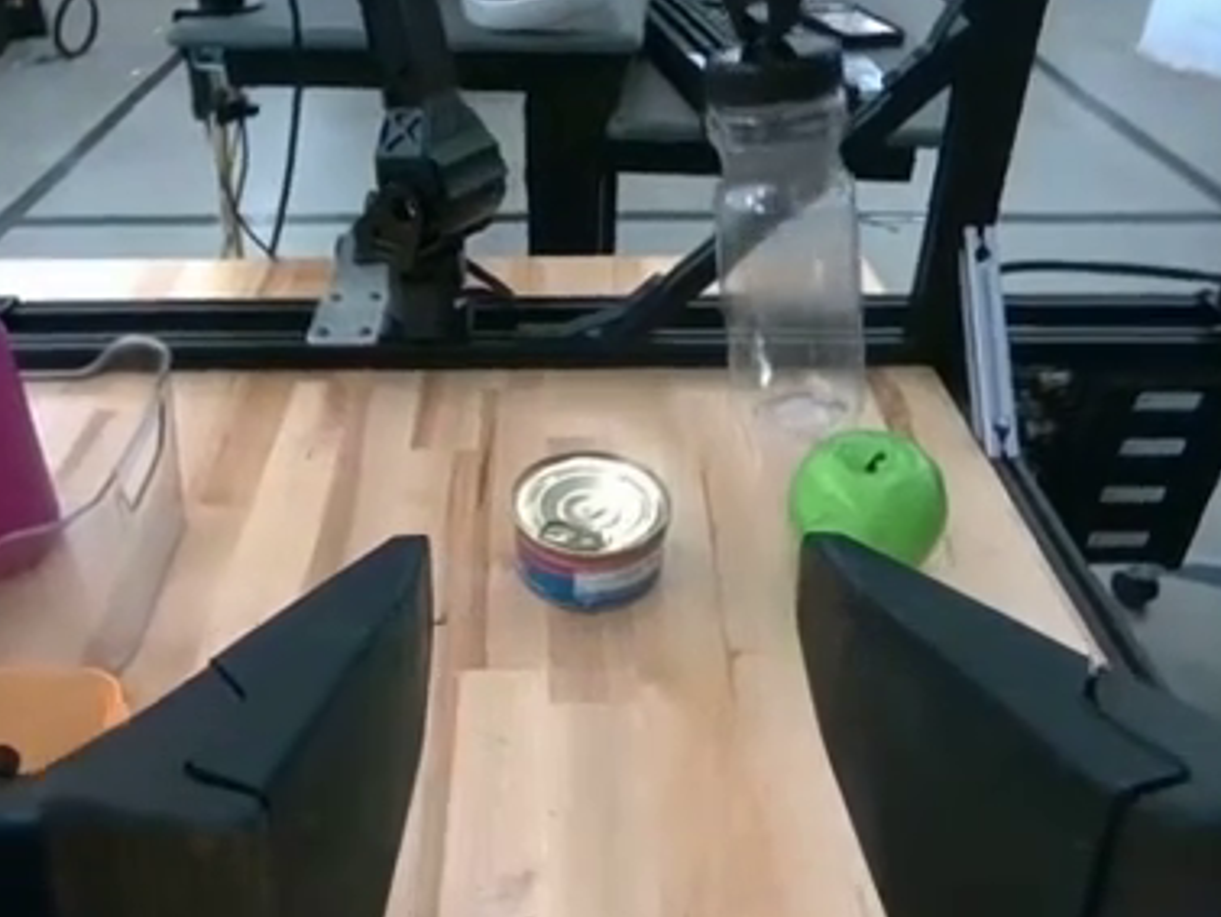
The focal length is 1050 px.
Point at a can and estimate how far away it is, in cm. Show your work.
Position in the image: (587, 497)
Edge pixels: (516, 531), (665, 531)
Span in the image = 665 - 516 = 149 px
True span ≈ 7.6 cm
Distance from the camera = focal length · true span / span in the image = 1050 · 7.6 / 149 = 53.6 cm
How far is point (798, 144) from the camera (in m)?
0.513
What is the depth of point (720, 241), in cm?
55.8
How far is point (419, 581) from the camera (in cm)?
9.5
